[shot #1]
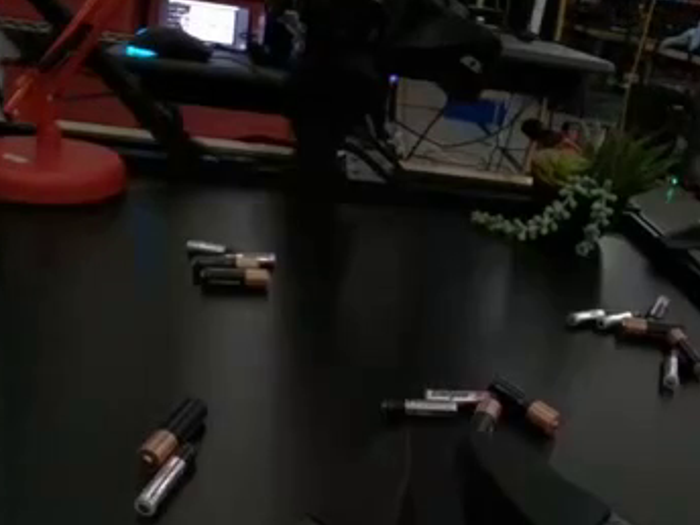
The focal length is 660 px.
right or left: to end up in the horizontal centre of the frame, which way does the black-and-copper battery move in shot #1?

Left

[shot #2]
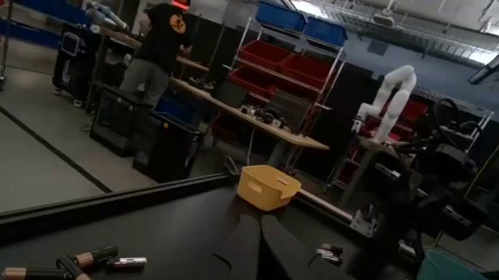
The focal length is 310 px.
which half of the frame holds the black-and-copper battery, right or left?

Left

